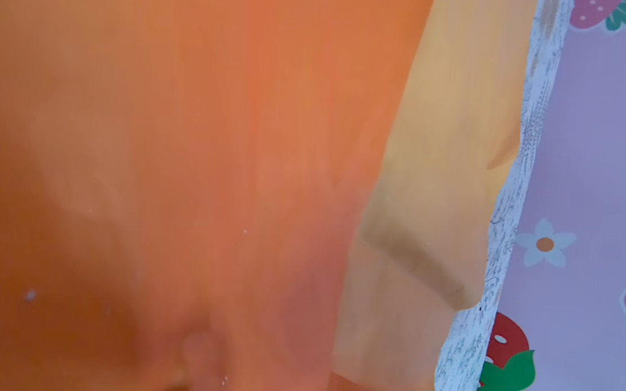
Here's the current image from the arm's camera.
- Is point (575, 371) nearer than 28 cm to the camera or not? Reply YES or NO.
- NO
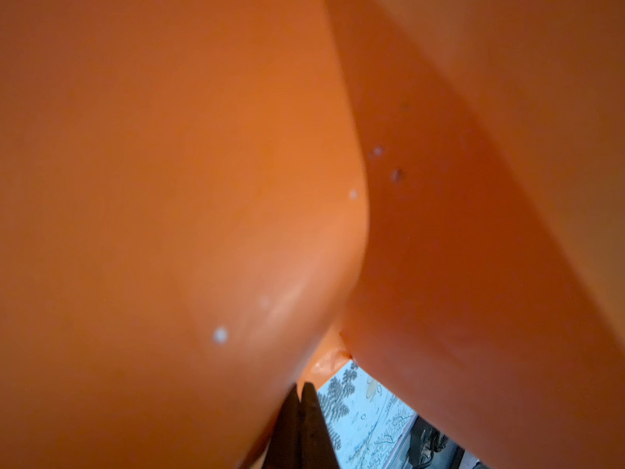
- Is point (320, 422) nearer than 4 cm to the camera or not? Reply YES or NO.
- NO
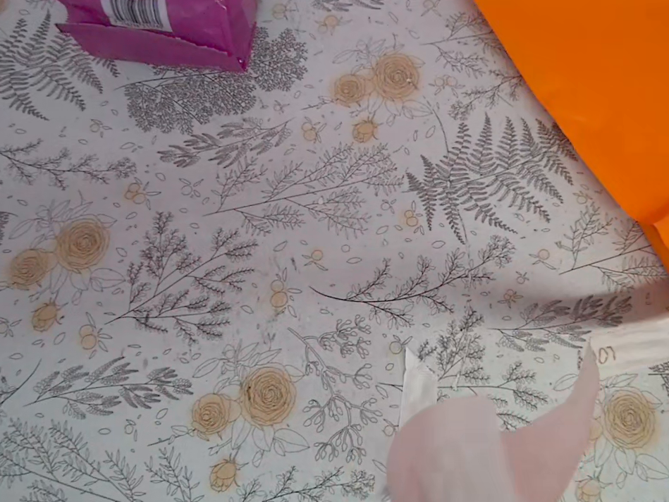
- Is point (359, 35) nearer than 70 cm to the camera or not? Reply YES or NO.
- YES
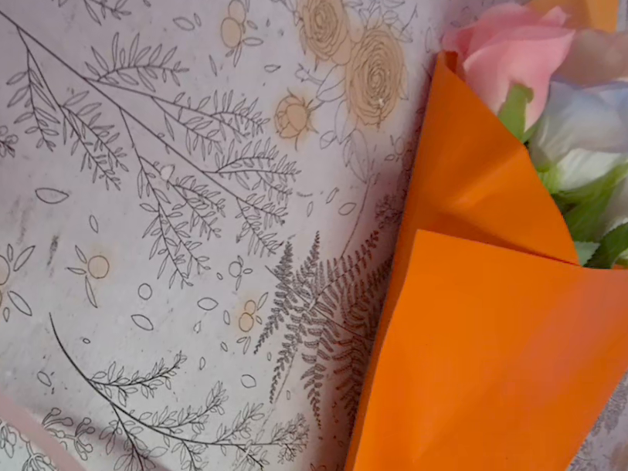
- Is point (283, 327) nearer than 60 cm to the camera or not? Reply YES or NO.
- YES
